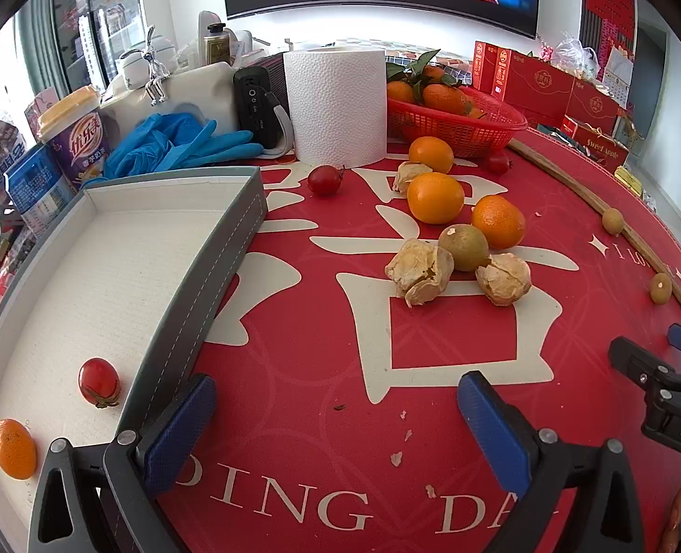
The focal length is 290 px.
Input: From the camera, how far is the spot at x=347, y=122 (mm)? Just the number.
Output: 195
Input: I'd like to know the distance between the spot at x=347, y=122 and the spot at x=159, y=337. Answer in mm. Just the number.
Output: 189
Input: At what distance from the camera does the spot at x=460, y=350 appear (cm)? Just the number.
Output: 12.2
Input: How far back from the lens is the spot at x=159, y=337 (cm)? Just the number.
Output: 8.9
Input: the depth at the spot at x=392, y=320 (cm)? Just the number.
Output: 13.3
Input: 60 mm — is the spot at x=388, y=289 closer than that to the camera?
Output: no
